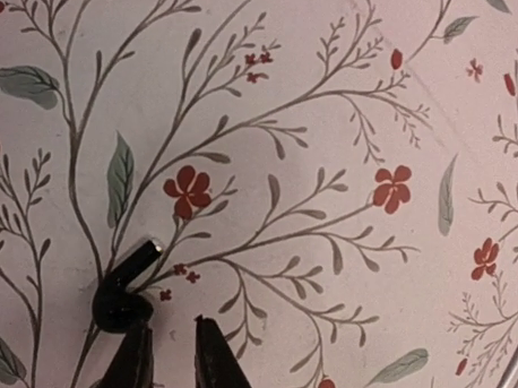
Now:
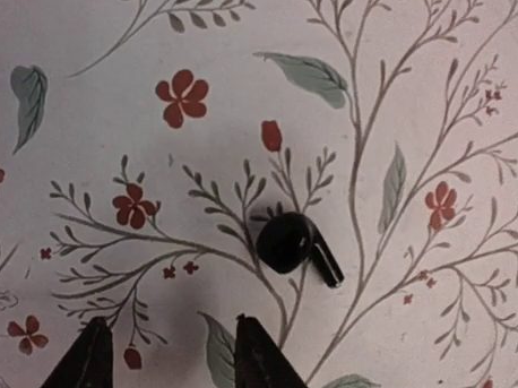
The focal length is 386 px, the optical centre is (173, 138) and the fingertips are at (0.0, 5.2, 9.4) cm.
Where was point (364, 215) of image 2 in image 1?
[89, 211]
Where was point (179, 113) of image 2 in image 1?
out of view
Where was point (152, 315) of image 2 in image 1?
out of view
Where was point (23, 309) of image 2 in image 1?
out of view
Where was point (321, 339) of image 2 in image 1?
[76, 335]
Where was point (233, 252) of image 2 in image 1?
out of view
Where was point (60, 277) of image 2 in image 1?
out of view
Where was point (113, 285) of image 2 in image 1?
out of view
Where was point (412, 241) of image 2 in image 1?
[155, 233]
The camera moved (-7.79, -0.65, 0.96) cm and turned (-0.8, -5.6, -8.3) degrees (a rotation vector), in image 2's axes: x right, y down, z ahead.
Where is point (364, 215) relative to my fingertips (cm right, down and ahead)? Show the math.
Match in image 1: (89, 211)
Lens distortion: too large to triangulate
Depth ≈ 11.0 cm
Right of the camera ≈ 6.0 cm
Down from the camera ≈ 2.4 cm
Offset = (right, down, depth) − fingertips = (6.0, 2.4, 11.0) − (0.0, 5.2, 9.4) = (6.0, -2.8, 1.6) cm
Between the fingers? no
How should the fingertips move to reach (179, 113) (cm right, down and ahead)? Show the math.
Match in image 1: out of view, so can't triangulate
Depth ≈ 11.6 cm
Right of the camera = (x − centre x) × depth / focal length = (179 − 173) × 11.6 / 386 = 0.2 cm
Down from the camera = (y − centre y) × depth / focal length = (113 − 138) × 11.6 / 386 = -0.8 cm
Offset = (right, down, depth) − fingertips = (0.2, -0.8, 11.6) − (0.0, 5.2, 9.4) = (0.2, -6.0, 2.2) cm
Between the fingers? no
